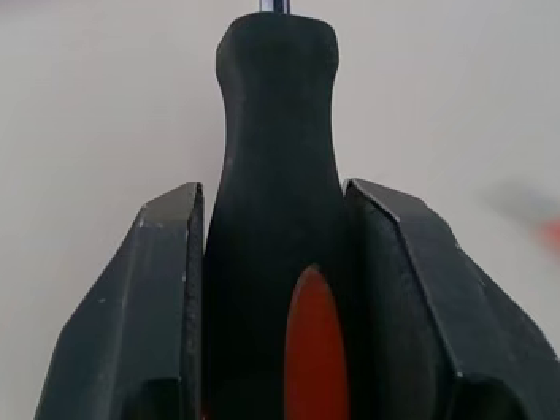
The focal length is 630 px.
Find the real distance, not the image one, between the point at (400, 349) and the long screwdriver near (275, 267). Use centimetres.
Around 1.8 centimetres.
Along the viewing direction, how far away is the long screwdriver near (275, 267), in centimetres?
Around 7.8 centimetres.
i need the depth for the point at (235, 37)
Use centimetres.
Around 9.6 centimetres.
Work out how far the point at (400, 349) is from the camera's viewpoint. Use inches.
Around 2.7 inches.
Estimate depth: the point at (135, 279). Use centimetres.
Around 6.8 centimetres.
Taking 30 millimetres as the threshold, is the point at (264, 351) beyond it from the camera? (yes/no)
Yes.
